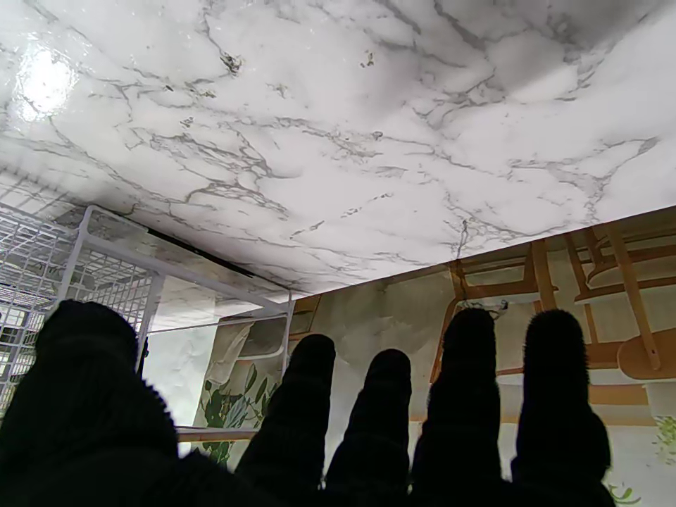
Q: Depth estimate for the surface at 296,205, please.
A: About 31.0cm.
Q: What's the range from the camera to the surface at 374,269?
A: Roughly 42.6cm.
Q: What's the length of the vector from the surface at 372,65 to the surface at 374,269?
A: ~26.6cm
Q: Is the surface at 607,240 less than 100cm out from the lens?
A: yes
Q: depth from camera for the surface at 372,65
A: Depth: 18.3cm.
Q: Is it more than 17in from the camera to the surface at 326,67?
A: no
